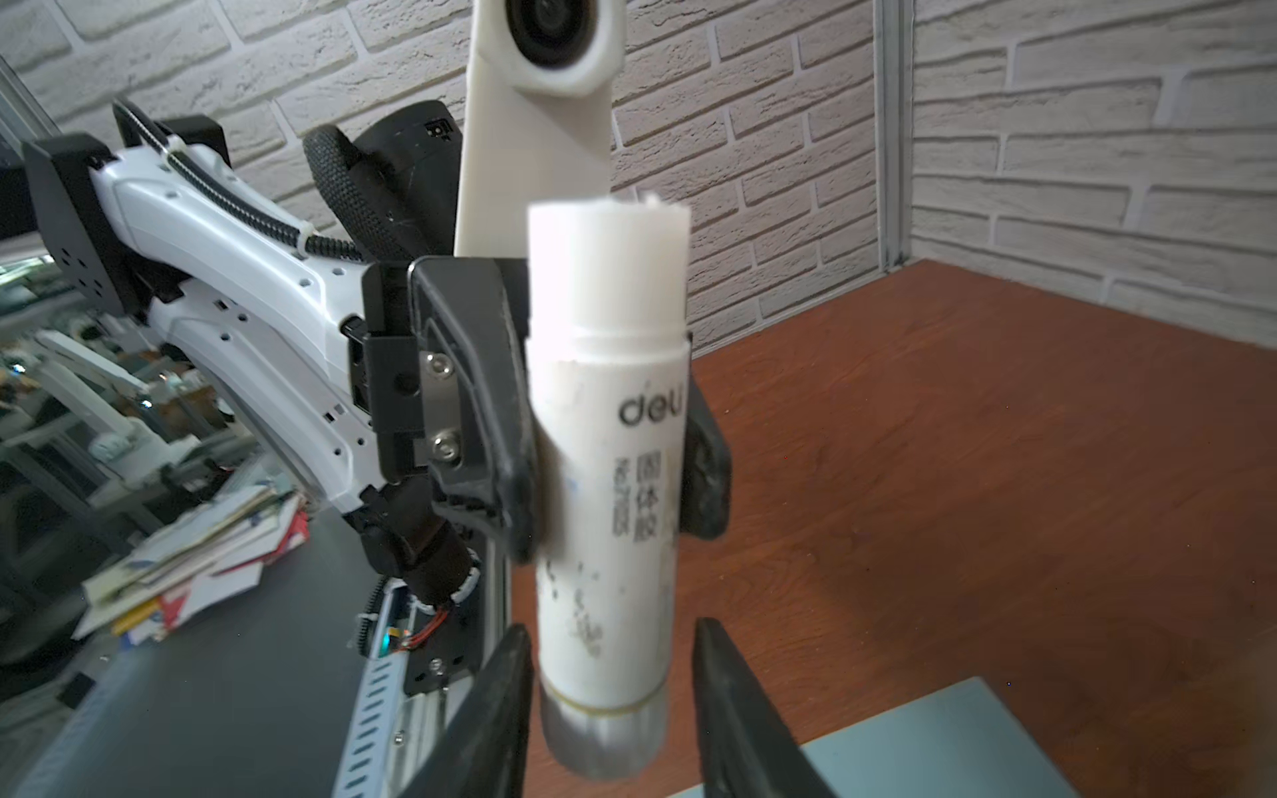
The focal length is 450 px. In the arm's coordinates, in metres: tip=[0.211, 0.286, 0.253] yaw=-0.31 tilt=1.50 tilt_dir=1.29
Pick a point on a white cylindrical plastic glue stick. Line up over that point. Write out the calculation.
White cylindrical plastic glue stick: pixel (607, 497)
Spot straight below the gripper: below the picture
Error right in the picture ≈ 0.016 m
Error up in the picture ≈ -0.008 m (measured in the arm's xy plane; from this camera angle, the point appears above the landing spot)
Picture right, in the arm's axes = (cos(yaw), sin(yaw)) = (cos(-0.31), sin(-0.31)) = (0.952, -0.305)
Picture up, in the arm's axes = (-sin(yaw), cos(yaw)) = (0.305, 0.952)
Move = error right × picture right + error up × picture up = 0.016 × (0.952, -0.305) + (-0.008) × (0.305, 0.952) = (0.013, -0.012) m
Goal = tip + move = (0.211, 0.286) + (0.013, -0.012) = (0.224, 0.274) m
Length of the move = √(0.013² + (-0.012)²) = 0.018 m
Already lined up (within 0.02 m)? 0.018 < 0.02, so yes
